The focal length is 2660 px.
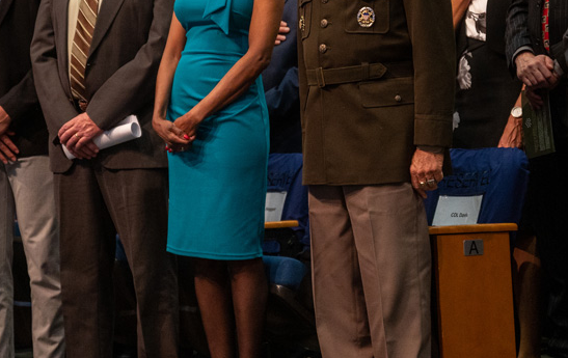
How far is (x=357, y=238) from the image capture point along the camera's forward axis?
7257mm

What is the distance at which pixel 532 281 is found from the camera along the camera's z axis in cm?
834

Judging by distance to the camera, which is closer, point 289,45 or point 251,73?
point 251,73

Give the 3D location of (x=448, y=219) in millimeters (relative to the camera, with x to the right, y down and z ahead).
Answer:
(535, 132, 8700)

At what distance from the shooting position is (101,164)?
8172 mm

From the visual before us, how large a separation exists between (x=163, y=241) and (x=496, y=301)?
1176 millimetres

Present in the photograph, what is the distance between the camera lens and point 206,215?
764 cm

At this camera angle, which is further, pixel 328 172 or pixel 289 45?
pixel 289 45

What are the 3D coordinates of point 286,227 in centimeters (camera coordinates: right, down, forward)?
(1, 16, 882)

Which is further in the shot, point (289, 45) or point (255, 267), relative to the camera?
point (289, 45)

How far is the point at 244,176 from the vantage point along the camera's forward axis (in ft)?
25.1

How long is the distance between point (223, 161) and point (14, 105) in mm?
1103

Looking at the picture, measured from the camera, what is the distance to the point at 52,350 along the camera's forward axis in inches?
339

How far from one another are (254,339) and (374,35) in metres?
1.02

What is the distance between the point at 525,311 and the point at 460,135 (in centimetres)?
117

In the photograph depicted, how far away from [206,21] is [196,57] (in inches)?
4.3

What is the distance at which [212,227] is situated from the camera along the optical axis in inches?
300

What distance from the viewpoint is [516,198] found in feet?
27.6

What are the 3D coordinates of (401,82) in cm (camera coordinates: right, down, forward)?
(31, -26, 714)

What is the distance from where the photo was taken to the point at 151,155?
8.09 m

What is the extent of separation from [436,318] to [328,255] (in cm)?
35
